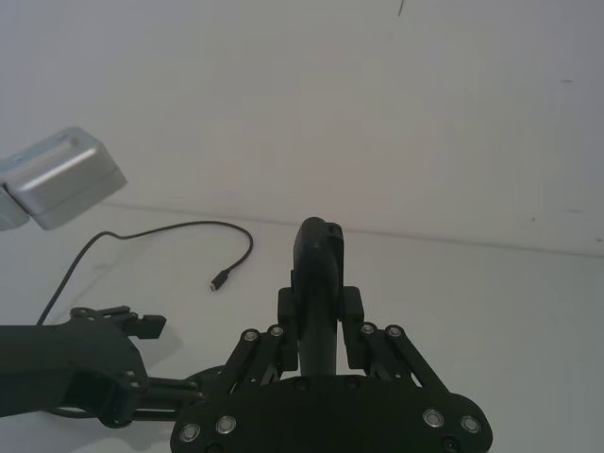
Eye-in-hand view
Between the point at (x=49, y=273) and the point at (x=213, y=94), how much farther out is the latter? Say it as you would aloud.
One hundred millimetres
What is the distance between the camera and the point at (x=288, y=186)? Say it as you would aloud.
Six hundred eighteen millimetres
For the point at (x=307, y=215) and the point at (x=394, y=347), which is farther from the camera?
The point at (x=307, y=215)
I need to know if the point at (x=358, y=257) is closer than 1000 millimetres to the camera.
Yes
